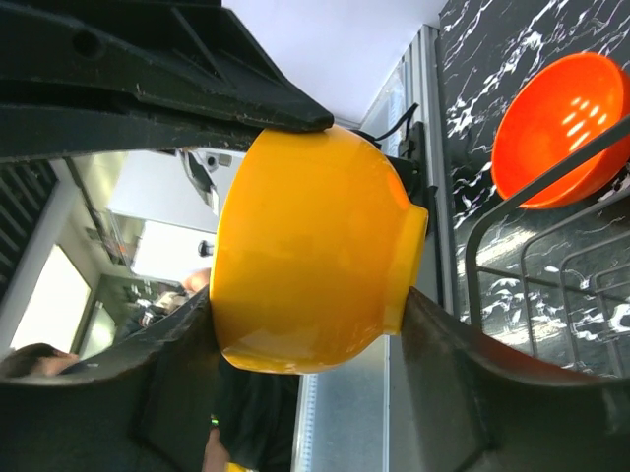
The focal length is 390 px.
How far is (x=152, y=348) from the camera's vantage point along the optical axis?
0.276ft

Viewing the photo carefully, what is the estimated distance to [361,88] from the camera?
83.5 centimetres

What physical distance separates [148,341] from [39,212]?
4.304m

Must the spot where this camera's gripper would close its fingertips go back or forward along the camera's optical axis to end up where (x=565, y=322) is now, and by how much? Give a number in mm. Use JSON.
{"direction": "forward", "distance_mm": 141}

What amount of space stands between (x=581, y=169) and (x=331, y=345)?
0.796 ft

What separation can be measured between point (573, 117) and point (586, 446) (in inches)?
12.42

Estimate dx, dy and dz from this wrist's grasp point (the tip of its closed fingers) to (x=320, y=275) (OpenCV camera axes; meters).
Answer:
(0.002, -0.008, -0.030)

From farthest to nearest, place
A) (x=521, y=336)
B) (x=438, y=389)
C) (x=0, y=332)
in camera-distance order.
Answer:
(x=0, y=332), (x=521, y=336), (x=438, y=389)

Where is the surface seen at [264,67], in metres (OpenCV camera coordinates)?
(-0.021, -0.066, 0.147)

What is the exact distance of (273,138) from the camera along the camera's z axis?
0.425ft

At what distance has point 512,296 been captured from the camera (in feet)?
1.168

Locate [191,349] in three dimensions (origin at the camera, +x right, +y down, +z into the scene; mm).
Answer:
(-32, 27, 96)

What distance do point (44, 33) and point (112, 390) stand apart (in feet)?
0.366

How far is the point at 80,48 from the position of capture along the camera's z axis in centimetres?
11.9

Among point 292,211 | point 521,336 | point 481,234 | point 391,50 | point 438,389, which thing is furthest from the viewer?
point 391,50

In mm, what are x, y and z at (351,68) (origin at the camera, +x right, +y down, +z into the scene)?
(68, -353, 788)

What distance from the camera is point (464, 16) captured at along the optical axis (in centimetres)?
55.0

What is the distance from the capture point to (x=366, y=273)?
12.4 centimetres

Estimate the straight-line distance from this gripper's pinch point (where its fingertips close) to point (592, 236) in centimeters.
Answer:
25.6

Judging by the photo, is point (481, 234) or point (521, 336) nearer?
point (481, 234)

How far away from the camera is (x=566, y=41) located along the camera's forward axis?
35.6 cm

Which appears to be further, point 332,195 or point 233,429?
point 233,429

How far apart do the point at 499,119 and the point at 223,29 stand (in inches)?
14.37

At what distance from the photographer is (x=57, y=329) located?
159.26 inches

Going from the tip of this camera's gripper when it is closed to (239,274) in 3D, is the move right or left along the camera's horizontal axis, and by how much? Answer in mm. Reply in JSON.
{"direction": "left", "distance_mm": 22}

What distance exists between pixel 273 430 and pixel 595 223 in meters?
1.050

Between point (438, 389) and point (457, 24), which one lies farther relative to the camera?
point (457, 24)
